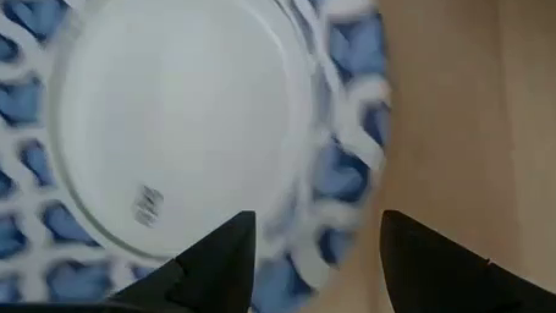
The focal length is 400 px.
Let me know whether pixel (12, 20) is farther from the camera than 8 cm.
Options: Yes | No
Yes
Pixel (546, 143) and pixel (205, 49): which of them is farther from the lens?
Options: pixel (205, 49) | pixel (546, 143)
pixel (205, 49)
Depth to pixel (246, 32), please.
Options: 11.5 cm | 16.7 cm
16.7 cm
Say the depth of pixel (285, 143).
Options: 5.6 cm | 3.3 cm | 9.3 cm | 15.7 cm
15.7 cm
